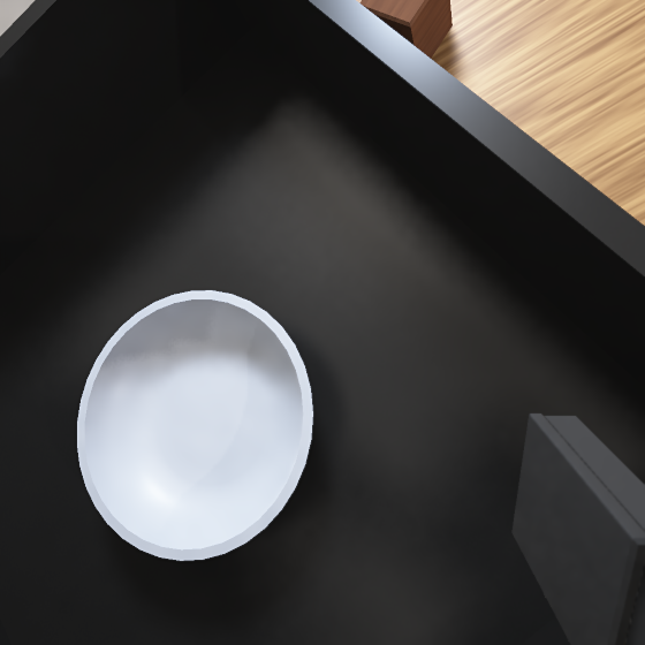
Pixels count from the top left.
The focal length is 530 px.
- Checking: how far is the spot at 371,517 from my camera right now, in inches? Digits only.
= 6.4
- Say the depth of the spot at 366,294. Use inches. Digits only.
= 7.0
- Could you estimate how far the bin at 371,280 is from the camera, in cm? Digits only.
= 17.8
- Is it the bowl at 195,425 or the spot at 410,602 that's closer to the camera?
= spot at 410,602
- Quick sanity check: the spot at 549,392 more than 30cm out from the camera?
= No.
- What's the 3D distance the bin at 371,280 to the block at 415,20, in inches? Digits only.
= 3.3
